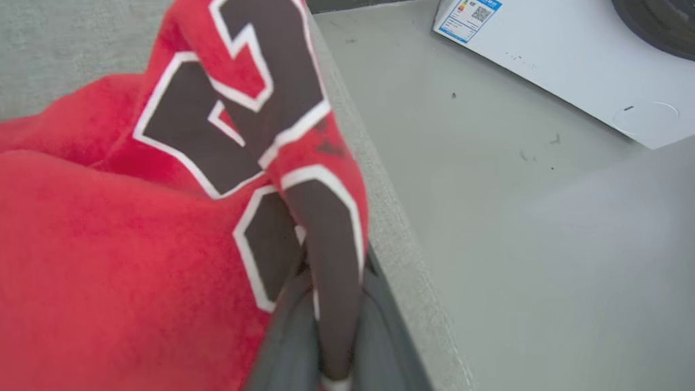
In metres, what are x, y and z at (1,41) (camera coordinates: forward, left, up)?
(0.145, 0.167, 0.075)

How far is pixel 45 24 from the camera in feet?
0.51

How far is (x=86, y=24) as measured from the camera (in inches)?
6.41

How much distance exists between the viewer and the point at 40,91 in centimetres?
14.4

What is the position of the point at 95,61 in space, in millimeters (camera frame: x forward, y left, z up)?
(158, 126, 68)

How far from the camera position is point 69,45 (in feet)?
0.51

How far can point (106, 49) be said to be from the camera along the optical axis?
6.36 inches

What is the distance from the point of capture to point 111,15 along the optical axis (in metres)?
0.17

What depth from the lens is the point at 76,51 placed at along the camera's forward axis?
156 mm

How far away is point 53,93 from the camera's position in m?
0.14

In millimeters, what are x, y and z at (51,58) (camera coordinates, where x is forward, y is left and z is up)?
(150, 144, 67)

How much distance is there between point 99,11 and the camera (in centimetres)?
16.8
